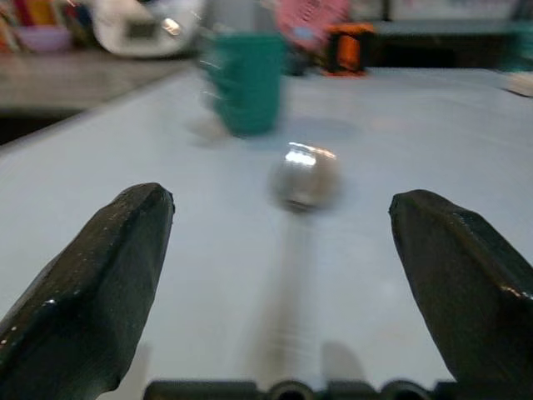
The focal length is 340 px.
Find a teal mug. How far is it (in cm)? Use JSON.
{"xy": [237, 103], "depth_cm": 32.2}
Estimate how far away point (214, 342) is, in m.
0.136
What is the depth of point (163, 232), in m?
0.094
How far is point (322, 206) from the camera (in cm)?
22.5
